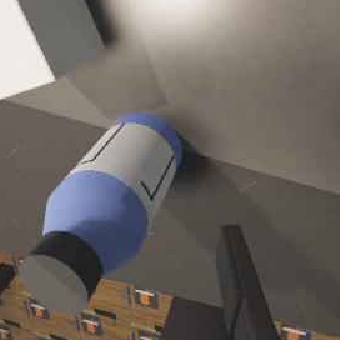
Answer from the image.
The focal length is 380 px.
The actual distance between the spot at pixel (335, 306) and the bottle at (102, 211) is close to 0.182 m.
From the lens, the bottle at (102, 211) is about 0.161 m away.
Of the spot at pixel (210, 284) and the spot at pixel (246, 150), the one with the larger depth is the spot at pixel (210, 284).
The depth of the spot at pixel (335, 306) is 0.267 m.
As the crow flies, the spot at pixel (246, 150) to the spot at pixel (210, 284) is 0.115 m.
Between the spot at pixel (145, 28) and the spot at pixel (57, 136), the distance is 0.104 m.
